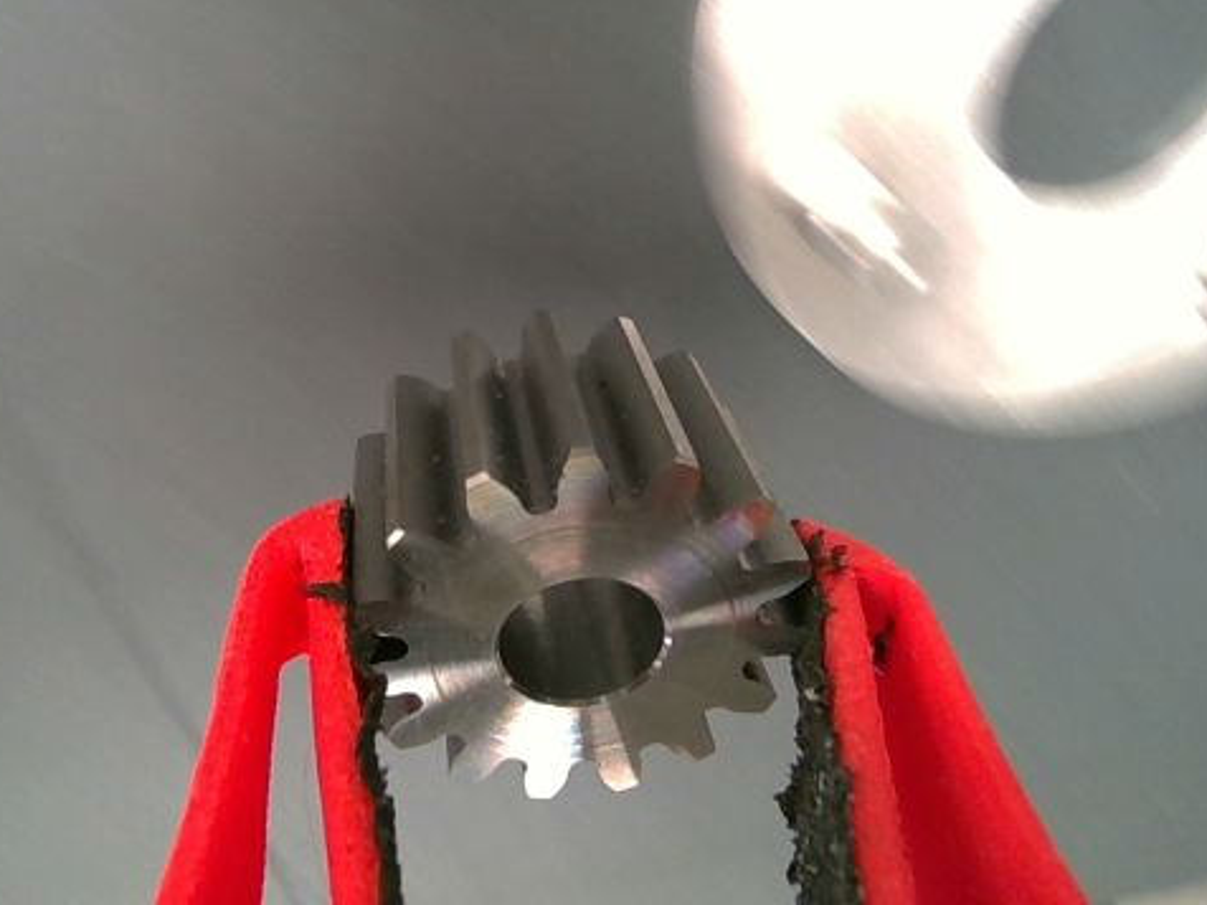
Input: Measured side to side, is the shiny steel spur gear at (576,556) larger than 2 cm? Write 1 for yes and 0 for no.
Output: 1
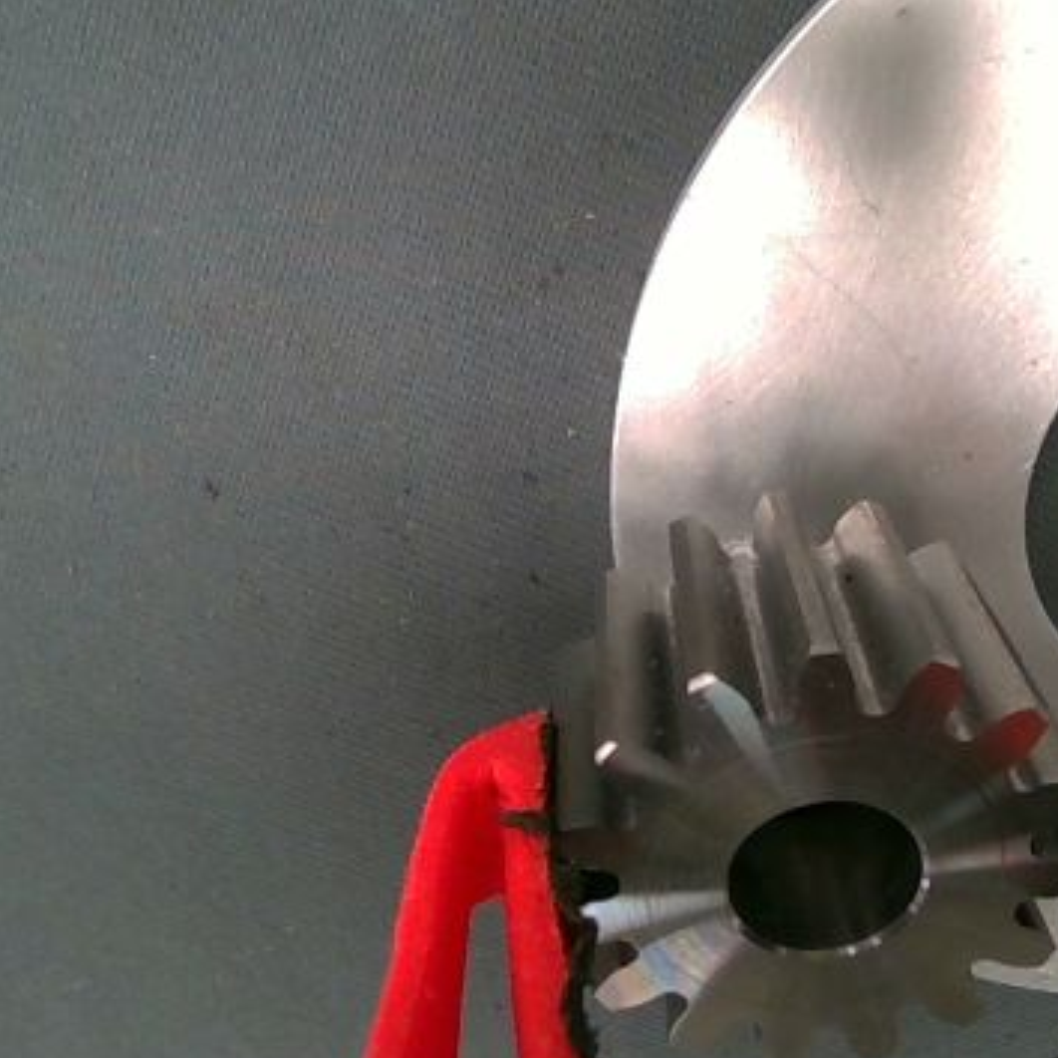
Input: Measured side to side, is the steel gear at (823,787) larger than 8 cm? Write 1 for yes and 0 for no.
Output: 0
